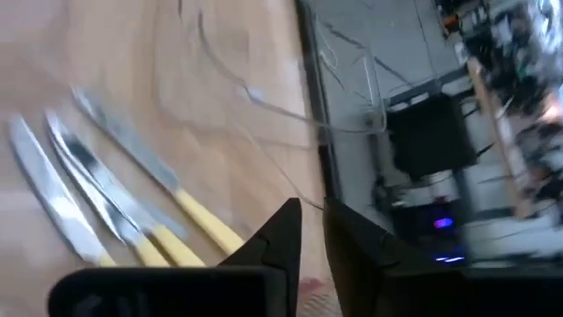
Query: Is the point at x=16, y=60 nearer the camera than the point at x=419, y=230, or is it the reverse?
Result: Between the point at x=419, y=230 and the point at x=16, y=60, the nearer to the camera turns out to be the point at x=16, y=60.
Query: Work out whether the point at x=130, y=80 or the point at x=405, y=19 is the more distant one.
Result: Given the point at x=130, y=80 and the point at x=405, y=19, the farther one from the lens is the point at x=405, y=19.
Query: How far away from the viewer does the point at x=420, y=76 sit?
Result: Along the camera's viewing axis, the point at x=420, y=76 is 2773 mm out.
Query: Which object lies further away from the lens, the point at x=266, y=132 or the point at x=168, y=22?
Result: Out of the point at x=266, y=132 and the point at x=168, y=22, the one further from the camera is the point at x=266, y=132.
